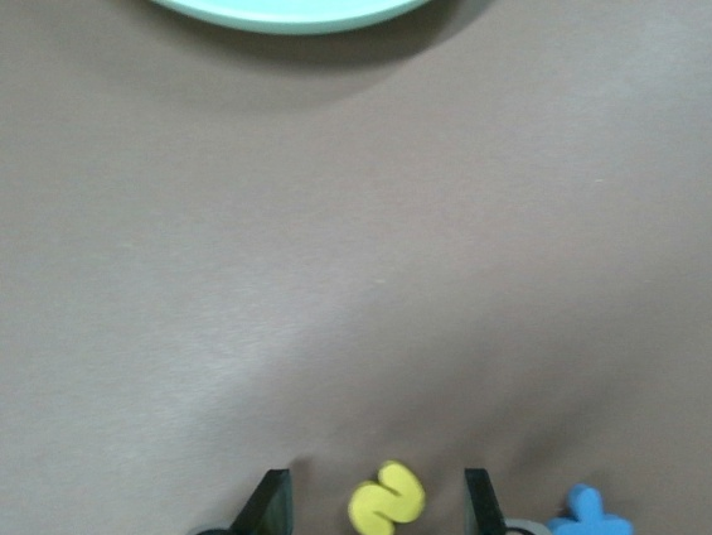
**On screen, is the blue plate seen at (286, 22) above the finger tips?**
Yes.

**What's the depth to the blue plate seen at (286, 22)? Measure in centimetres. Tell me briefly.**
Looks like 16.8 cm.

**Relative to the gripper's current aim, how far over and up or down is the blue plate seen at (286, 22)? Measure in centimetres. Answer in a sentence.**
Move 3.2 cm to the left and 16.1 cm up.

